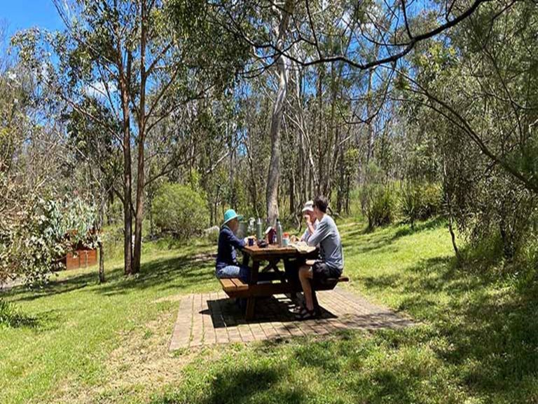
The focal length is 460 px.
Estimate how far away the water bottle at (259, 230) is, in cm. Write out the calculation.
Endpoints: (258, 217), (259, 240)
Real size ≈ 29.9 cm
Size in the image = √((259 - 258)² + (240 - 217)²) = 23 px
Depth = focal length · real size / size in the image = 460 · 29.9 / 23 = 598.0 cm
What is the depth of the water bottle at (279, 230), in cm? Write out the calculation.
Endpoints: (278, 218), (279, 246)
Real size ≈ 34.2 cm
Size in the image = √((279 - 278)² + (246 - 218)²) = 28 px
Depth = focal length · real size / size in the image = 460 · 34.2 / 28 = 561.9 cm
